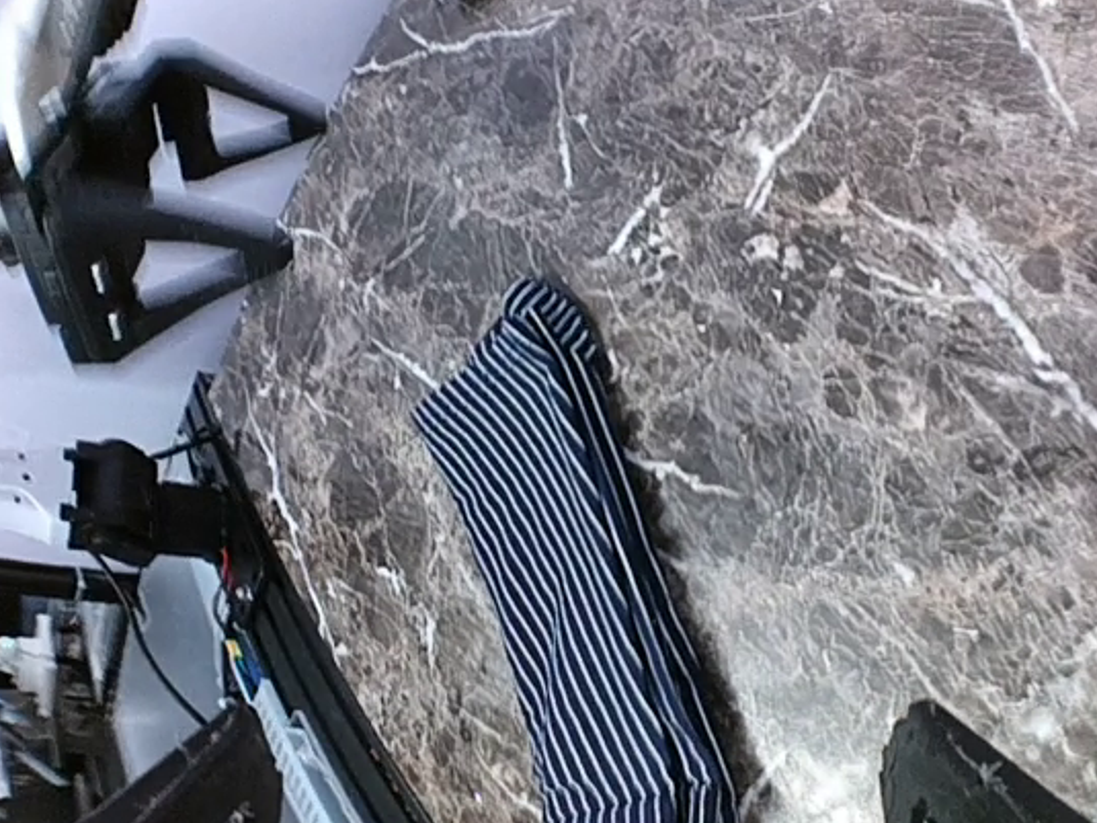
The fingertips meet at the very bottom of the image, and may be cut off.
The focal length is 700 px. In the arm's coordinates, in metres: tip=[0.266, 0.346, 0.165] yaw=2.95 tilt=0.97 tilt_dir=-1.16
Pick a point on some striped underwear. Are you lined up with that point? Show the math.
Striped underwear: pixel (640, 805)
Where the gripper would land if lowered vertically: (882, 692)
Gap right in the image ~ -0.082 m
Gap up in the image ~ -0.039 m
Image right, in the arm's axes = (cos(yaw), sin(yaw)) = (cos(2.95), sin(2.95)) = (-0.982, 0.190)
Image up, in the arm's axes = (-sin(yaw), cos(yaw)) = (-0.190, -0.982)
Move = gap right * image right + gap up * image up = -0.082 * (-0.982, 0.190) + (-0.039) * (-0.190, -0.982) = (0.088, 0.023) m
New position = tip + move = (0.266, 0.346) + (0.088, 0.023) = (0.354, 0.369) m
Distance to move = sqrt(0.088**2 + 0.023**2) = 0.091 m
Lined up (within 0.02 m)? 0.091 >= 0.02, so no
